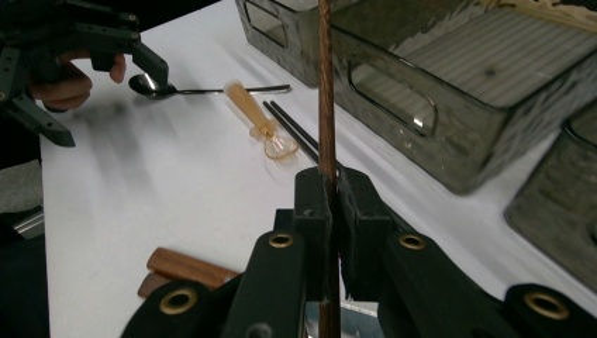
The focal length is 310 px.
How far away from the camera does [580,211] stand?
14.2 centimetres

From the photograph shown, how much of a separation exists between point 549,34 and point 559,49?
0.095 ft

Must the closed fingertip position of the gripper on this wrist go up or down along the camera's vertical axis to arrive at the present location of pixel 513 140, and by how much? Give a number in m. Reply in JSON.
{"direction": "up", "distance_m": 0.024}

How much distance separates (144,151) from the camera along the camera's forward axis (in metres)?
0.290

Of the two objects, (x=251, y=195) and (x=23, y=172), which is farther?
(x=23, y=172)

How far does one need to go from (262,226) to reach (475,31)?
30.5 centimetres

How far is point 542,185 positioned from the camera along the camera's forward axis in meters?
0.152

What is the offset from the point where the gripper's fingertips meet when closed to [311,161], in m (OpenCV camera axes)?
(0.002, -0.013, 0.134)

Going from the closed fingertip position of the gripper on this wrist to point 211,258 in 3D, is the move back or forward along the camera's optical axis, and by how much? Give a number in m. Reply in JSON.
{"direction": "forward", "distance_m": 0.094}

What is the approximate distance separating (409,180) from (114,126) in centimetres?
29.9

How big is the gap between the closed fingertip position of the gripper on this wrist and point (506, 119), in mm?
108

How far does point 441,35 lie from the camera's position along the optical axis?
1.076 ft

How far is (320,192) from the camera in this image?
0.272 ft

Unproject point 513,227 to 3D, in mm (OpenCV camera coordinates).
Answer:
(130, 35, 184)

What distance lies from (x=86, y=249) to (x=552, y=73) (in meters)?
0.408

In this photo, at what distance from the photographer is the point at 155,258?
0.200 meters

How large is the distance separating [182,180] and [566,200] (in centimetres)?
25.1

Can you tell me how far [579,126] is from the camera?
13.4 centimetres

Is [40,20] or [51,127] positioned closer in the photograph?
[51,127]

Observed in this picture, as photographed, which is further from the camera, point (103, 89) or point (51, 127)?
point (103, 89)

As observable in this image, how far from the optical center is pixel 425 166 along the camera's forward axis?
8.55 inches

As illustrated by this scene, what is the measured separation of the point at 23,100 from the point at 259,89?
0.190m

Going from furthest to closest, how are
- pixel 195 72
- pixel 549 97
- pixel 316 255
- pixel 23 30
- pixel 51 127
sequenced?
pixel 195 72 > pixel 23 30 > pixel 51 127 > pixel 549 97 > pixel 316 255

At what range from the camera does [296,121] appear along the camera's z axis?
27.9 centimetres

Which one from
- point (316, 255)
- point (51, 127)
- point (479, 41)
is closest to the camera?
point (316, 255)

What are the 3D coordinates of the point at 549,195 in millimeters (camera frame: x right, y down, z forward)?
(126, 13, 152)

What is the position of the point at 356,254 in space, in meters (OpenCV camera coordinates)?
(0.014, 0.020, 0.072)
